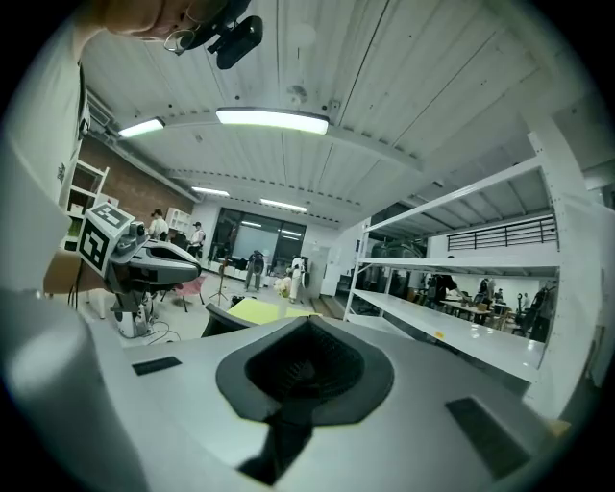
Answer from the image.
**Question:** i need the depth for the point at (265,157)
**Answer:** 2.37 m.

**Question:** camera to the point at (207,225) distance pls
**Answer:** 4.92 m.

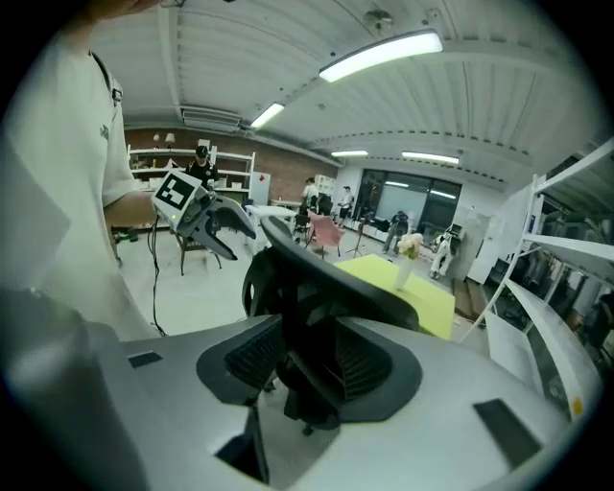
**Question:** i need the depth for the point at (320,123)
**Answer:** 2.84 m.

**Question:** camera to the point at (364,128) distance pls
**Answer:** 2.67 m.

